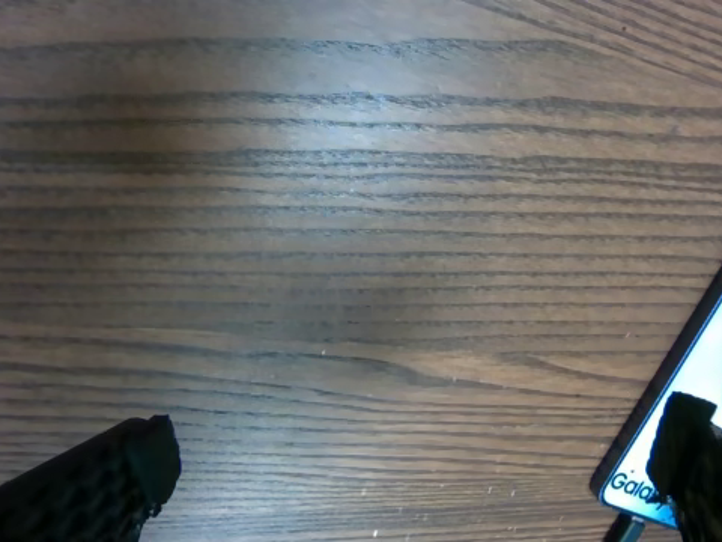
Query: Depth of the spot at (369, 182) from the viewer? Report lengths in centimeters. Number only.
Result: 16.6
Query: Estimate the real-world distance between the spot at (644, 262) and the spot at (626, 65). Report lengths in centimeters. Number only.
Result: 8.1
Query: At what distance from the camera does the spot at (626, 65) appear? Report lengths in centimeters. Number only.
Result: 17.5
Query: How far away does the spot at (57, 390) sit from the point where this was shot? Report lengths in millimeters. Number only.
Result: 161
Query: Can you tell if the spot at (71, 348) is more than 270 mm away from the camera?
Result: no
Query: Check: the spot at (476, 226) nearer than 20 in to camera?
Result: yes
